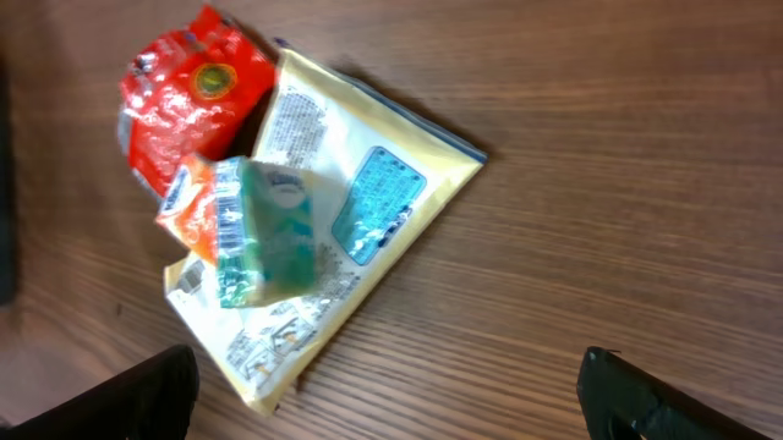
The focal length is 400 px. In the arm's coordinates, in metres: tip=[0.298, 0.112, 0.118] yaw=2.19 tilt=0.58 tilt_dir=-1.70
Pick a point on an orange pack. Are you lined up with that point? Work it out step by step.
Orange pack: pixel (186, 218)
Spot straight below the gripper: (495, 275)
Offset right in the image ~ -0.181 m
Offset up in the image ~ 0.028 m
Image right, in the arm's axes = (cos(yaw), sin(yaw)) = (cos(2.19), sin(2.19)) = (-0.580, 0.814)
Image up, in the arm's axes = (-sin(yaw), cos(yaw)) = (-0.814, -0.580)
Move = offset right * image right + offset up * image up = -0.181 * (-0.580, 0.814) + 0.028 * (-0.814, -0.580) = (0.082, -0.164) m
Target = tip + move = (0.298, 0.112) + (0.082, -0.164) = (0.380, -0.052) m
Distance to move = sqrt(0.082**2 + (-0.164)**2) = 0.183 m
Lined up (within 0.02 m)? 0.183 >= 0.02, so no
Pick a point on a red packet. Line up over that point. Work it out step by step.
Red packet: pixel (200, 77)
Spot straight below the gripper: (495, 275)
Offset right in the image ~ -0.190 m
Offset up in the image ~ 0.122 m
Image right, in the arm's axes = (cos(yaw), sin(yaw)) = (cos(2.19), sin(2.19)) = (-0.580, 0.814)
Image up, in the arm's axes = (-sin(yaw), cos(yaw)) = (-0.814, -0.580)
Move = offset right * image right + offset up * image up = -0.190 * (-0.580, 0.814) + 0.122 * (-0.814, -0.580) = (0.011, -0.225) m
Target = tip + move = (0.298, 0.112) + (0.011, -0.225) = (0.309, -0.113) m
Distance to move = sqrt(0.011**2 + (-0.225)**2) = 0.225 m
Already lined up (within 0.02 m)? 0.225 >= 0.02, so no
